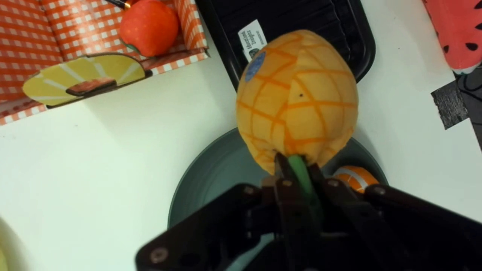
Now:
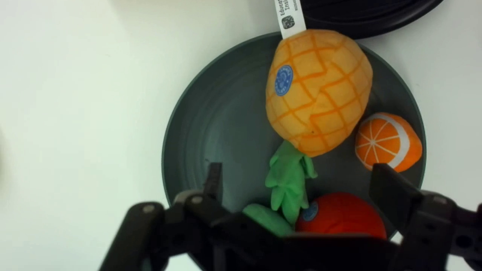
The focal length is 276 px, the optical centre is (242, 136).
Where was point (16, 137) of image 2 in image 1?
[42, 250]
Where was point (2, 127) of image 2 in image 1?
[28, 244]
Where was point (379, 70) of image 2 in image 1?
hidden
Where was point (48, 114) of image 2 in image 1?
[65, 225]
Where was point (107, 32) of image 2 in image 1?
[104, 147]
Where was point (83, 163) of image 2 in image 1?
[103, 259]
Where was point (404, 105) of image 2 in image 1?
[362, 157]
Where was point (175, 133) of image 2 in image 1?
[176, 221]
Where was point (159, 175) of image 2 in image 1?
hidden
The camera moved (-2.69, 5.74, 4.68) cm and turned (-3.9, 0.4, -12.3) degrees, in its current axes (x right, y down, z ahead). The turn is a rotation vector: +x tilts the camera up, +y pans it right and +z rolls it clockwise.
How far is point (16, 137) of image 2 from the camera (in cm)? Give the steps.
Same point in image 1: (42, 250)
Lens distortion: small
With the camera's turn undone = (42, 250) rotated by (3.9, -0.4, 12.3) degrees = (26, 185)
Shift in y = 185 - 137 = 48 px
Pixels from centre = 185 - 136 = 49 px
Depth = (focal length · move down - pixels from centre · move ahead) / shift = (276 · 5.74 - 49 · 4.68) / 48 = (1584.24 - 229.32) / 48 = 1354.92 / 48 = 28.2 cm
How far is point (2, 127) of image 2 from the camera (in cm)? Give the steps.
Same point in image 1: (28, 244)
Lens distortion: small
With the camera's turn undone = (28, 244) rotated by (3.9, -0.4, 12.3) degrees = (13, 176)
Shift in y = 176 - 127 = 49 px
Pixels from centre = 176 - 136 = 40 px
Depth = (focal length · move down - pixels from centre · move ahead) / shift = (276 · 5.74 - 40 · 4.68) / 49 = (1584.24 - 187.2) / 49 = 1397.04 / 49 = 28.5 cm
